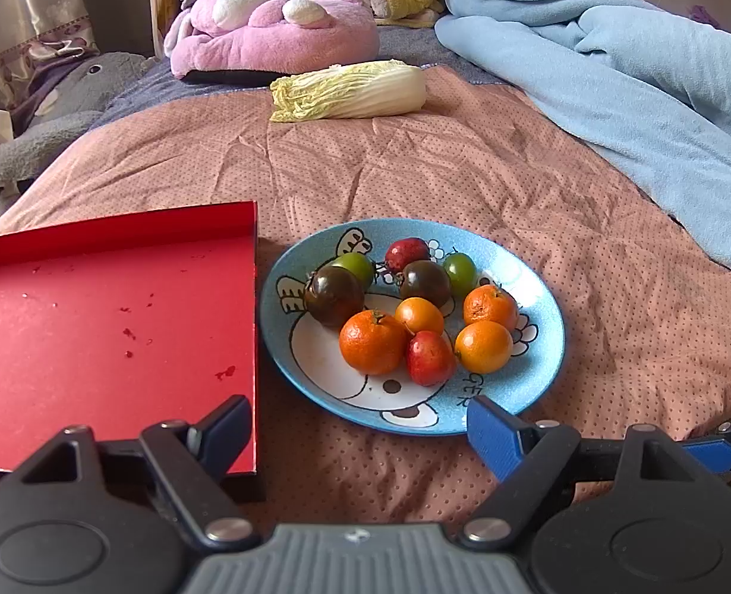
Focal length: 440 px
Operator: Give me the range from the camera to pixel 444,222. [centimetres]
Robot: Roughly 38.8 cm.
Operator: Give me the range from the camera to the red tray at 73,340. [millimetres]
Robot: Roughly 269 mm.
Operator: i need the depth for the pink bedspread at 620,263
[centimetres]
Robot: Roughly 34.4 cm.
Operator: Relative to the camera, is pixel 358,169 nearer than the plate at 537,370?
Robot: Nope.
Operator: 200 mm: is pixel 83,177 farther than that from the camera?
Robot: Yep.
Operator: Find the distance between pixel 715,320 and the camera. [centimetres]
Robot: Roughly 29.4 cm.
